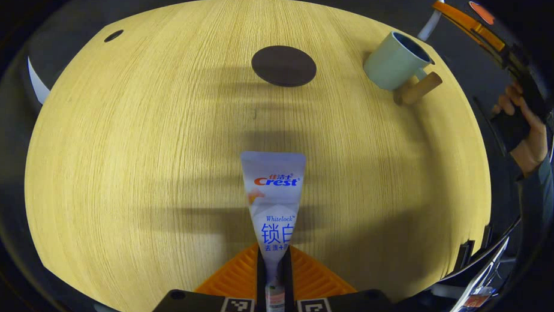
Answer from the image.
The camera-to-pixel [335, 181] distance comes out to 21 centimeters.
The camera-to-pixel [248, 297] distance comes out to 6 centimeters.
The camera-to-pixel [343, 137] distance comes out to 22 centimeters.
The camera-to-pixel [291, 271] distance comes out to 9 centimeters.
